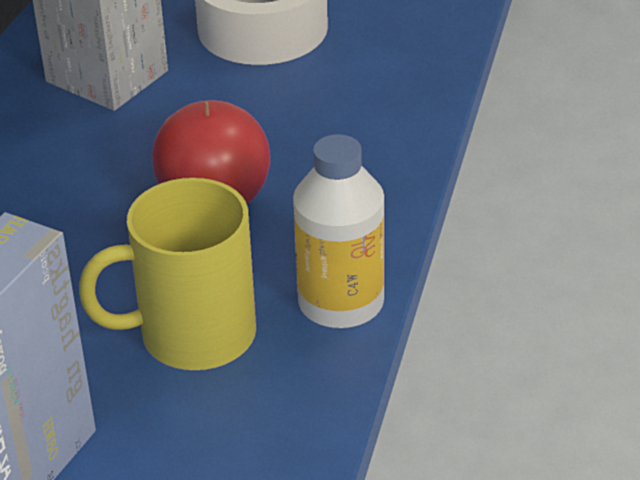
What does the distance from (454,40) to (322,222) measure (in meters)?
0.364

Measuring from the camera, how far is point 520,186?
8.335 ft

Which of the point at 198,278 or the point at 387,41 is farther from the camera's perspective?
the point at 387,41

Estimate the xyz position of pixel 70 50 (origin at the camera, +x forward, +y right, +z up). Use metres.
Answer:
(1.282, -0.194, 0.147)

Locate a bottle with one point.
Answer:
(339, 237)

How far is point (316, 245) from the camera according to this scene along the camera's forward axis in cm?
105.8

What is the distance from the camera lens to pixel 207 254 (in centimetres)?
101.2

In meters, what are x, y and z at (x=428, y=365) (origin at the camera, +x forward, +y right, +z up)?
(2.251, 0.148, -0.171)

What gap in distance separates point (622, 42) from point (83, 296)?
1943mm

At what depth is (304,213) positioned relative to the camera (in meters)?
1.050

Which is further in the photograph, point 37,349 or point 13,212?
point 13,212

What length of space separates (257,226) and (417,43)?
26.1cm

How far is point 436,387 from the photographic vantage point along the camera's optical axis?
7.279ft

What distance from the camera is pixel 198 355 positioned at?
106.5cm

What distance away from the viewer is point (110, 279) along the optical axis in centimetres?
114.2

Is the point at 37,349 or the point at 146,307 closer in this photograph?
the point at 37,349

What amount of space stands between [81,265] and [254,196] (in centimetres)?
13.1

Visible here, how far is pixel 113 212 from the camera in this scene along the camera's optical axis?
119.8 cm
